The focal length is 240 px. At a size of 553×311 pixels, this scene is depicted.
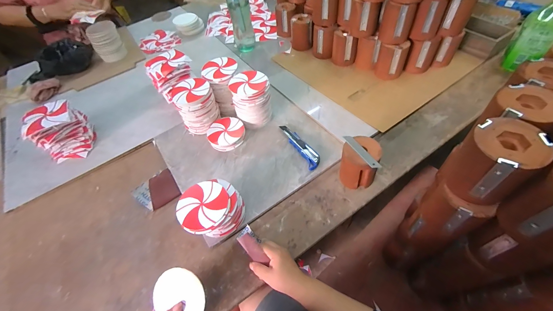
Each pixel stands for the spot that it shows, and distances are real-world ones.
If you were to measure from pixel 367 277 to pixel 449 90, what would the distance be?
0.577 m

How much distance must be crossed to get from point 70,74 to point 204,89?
2.284 ft

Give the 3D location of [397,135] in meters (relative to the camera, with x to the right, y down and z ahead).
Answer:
(0.317, -0.053, 0.642)

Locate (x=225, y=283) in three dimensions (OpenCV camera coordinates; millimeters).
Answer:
(-100, 253, 485)

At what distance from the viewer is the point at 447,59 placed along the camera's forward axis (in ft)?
2.464

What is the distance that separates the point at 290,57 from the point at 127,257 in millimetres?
784

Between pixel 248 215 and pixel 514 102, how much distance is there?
19.09 inches

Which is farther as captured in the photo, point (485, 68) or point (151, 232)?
point (485, 68)

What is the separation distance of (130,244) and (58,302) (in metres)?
0.163

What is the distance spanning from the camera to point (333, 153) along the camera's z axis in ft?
2.035

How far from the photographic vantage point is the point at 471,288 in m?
0.476

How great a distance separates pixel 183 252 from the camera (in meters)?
0.535

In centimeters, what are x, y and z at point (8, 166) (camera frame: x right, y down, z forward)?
(-78.0, 3.1, 71.4)

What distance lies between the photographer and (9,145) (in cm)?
76.9

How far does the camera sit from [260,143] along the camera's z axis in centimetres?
67.0

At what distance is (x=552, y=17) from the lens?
0.658 m

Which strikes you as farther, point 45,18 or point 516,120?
point 45,18

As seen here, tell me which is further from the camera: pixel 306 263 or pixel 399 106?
pixel 306 263

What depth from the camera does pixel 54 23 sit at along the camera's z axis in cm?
112.6

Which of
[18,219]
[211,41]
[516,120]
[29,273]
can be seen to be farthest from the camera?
[211,41]

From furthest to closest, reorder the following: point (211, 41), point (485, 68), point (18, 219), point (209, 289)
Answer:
1. point (211, 41)
2. point (485, 68)
3. point (18, 219)
4. point (209, 289)

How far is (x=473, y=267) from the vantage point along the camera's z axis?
0.401 metres

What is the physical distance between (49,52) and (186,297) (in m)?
1.107
